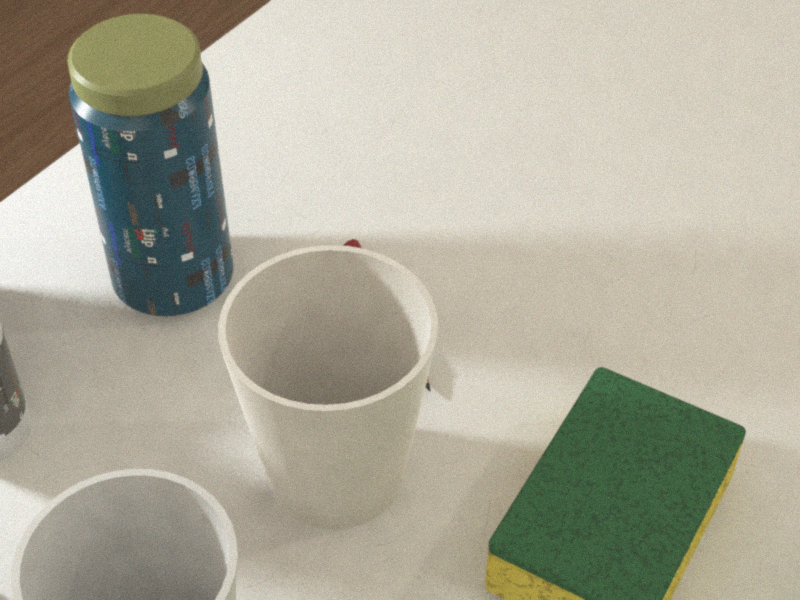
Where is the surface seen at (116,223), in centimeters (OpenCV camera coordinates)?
(-13.7, -3.7, 66.3)

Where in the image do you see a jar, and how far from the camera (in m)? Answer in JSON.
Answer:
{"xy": [152, 162], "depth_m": 0.629}

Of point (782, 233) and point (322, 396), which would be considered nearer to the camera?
point (322, 396)

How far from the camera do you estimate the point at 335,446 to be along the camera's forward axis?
1.851ft

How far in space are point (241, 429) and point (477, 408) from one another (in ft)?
0.378

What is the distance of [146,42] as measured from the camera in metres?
0.626

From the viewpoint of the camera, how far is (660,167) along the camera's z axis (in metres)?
0.792

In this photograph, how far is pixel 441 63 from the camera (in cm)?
85.6

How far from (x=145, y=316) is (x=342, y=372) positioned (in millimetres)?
128

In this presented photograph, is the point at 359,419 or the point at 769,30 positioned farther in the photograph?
the point at 769,30

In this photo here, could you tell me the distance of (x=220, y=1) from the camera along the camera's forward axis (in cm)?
239.9

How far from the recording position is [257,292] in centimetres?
59.5

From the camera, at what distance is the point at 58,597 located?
522 mm

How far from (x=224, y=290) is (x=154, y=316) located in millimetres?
38

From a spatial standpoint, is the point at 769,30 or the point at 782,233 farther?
the point at 769,30

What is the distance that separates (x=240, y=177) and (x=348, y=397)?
18.7cm

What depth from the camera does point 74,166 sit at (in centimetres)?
79.2

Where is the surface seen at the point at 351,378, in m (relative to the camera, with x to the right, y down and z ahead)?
(-0.023, 0.037, 0.648)
